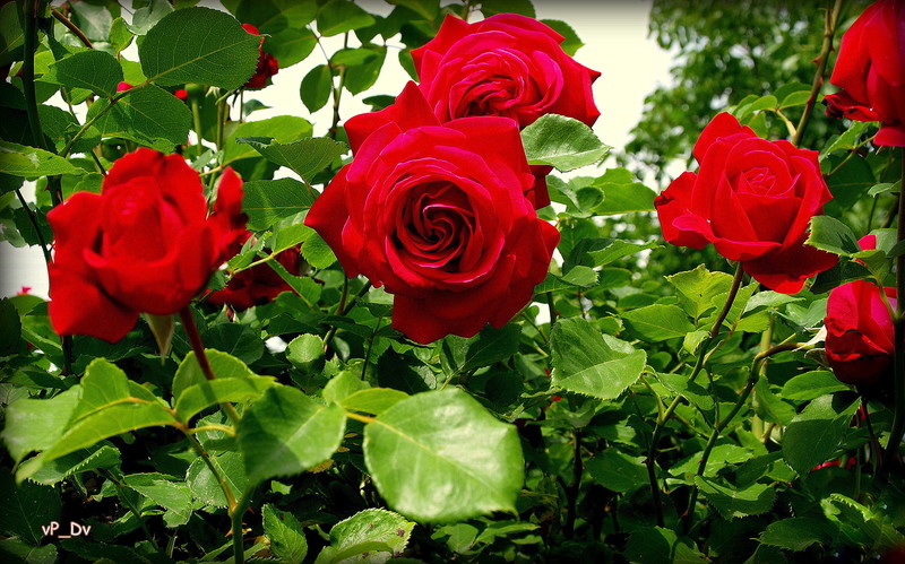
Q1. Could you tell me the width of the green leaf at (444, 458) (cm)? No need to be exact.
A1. 5

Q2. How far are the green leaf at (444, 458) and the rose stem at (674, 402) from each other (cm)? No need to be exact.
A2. 22

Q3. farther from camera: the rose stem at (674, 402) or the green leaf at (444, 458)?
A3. rose stem

